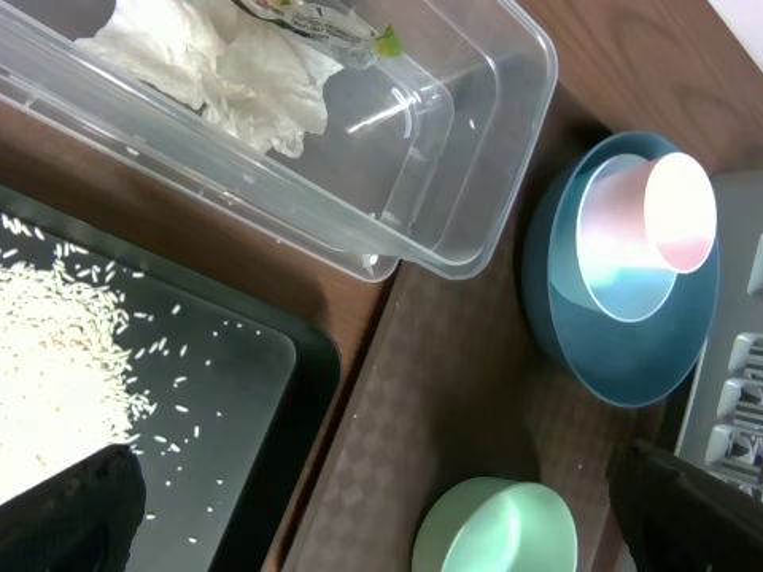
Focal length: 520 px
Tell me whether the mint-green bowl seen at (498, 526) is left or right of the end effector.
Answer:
Right.
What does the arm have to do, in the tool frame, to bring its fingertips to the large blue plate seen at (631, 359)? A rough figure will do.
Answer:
21 cm right; 16 cm down; 27 cm forward.
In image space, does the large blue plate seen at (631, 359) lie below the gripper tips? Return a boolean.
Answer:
False.
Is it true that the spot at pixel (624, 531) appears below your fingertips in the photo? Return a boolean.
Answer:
True.
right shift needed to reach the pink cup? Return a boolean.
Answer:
True
